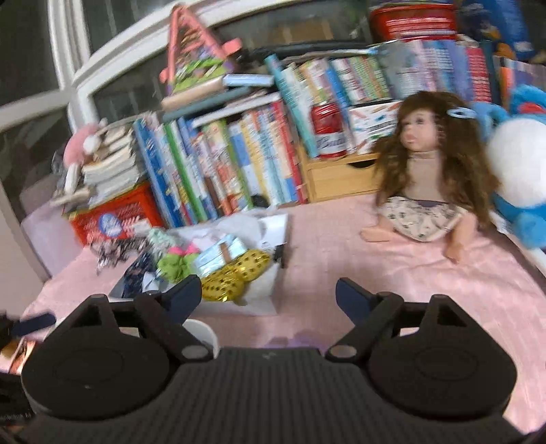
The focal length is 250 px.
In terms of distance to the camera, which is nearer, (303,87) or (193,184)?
(303,87)

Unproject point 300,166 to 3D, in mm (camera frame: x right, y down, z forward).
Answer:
(64, -106, 527)

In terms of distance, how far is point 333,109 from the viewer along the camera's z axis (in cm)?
44.1

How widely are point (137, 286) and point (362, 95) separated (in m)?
0.579

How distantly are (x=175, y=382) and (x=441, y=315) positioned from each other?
0.087 m

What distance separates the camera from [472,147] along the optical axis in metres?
0.250

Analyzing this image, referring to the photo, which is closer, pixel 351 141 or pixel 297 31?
pixel 351 141

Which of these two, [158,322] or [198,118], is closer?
[158,322]

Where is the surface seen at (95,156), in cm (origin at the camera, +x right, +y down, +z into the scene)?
(-47.9, -16.5, 56.8)

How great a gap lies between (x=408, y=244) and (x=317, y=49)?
1.416 feet

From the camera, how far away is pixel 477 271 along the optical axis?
24.3 cm

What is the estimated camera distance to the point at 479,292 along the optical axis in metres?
0.219

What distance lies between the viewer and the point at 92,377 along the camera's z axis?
3.8 centimetres

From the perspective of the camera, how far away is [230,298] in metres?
0.301

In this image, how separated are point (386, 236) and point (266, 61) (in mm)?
413

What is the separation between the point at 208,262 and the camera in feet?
1.194

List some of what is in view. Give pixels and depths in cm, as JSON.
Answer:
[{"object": "tray", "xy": [263, 297], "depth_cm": 29.0}]

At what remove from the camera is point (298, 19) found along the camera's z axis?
0.571 m
